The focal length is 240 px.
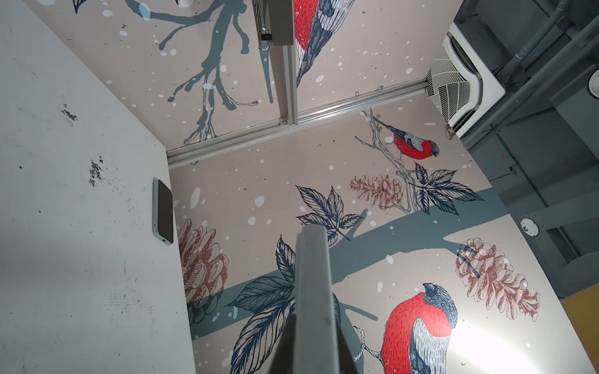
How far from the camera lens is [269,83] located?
0.707 metres

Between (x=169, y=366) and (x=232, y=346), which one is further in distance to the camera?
(x=232, y=346)

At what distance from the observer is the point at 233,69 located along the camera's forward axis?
637mm

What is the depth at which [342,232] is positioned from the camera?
0.720 m

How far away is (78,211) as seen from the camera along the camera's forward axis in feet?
1.237

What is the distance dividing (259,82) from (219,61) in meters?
0.122

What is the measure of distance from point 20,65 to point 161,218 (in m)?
0.340

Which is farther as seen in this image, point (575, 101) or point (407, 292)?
point (575, 101)

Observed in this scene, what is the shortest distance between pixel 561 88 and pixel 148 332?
257.7 cm

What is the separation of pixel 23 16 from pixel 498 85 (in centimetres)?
243.4

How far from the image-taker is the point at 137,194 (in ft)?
1.787

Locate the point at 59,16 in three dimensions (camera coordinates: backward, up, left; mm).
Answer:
(-434, 272, 407)

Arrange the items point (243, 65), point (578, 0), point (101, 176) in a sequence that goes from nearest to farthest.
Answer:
point (101, 176), point (243, 65), point (578, 0)

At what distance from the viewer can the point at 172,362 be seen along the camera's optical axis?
497mm

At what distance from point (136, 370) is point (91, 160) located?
0.329 m

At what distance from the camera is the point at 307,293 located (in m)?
0.080

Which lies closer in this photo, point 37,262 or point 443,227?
point 37,262

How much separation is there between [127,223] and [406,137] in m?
0.809

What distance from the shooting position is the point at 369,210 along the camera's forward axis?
739 millimetres

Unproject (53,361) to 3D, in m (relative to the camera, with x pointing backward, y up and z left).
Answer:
(-0.285, -0.181, 0.271)

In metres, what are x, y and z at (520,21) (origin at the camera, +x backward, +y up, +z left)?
(-1.757, 1.159, -1.657)

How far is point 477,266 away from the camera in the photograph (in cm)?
66.6

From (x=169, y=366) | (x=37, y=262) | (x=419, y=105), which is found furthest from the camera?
(x=419, y=105)
